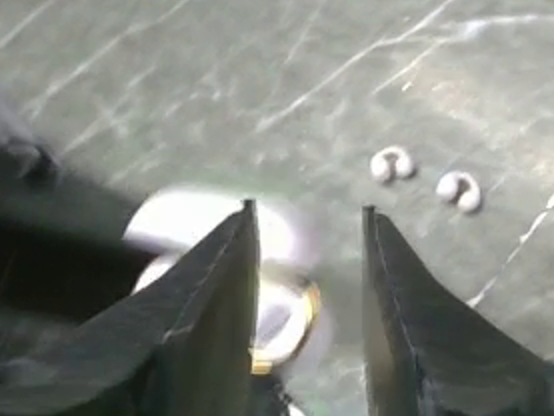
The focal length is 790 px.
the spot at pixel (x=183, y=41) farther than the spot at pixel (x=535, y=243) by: 15 centimeters
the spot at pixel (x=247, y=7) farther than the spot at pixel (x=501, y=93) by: 10 centimeters
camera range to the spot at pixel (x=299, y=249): 53 centimeters
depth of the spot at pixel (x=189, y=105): 60 centimeters
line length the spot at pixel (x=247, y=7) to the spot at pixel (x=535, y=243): 28 centimeters
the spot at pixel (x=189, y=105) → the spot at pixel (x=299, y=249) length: 15 centimeters
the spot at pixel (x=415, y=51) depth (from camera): 52 centimeters
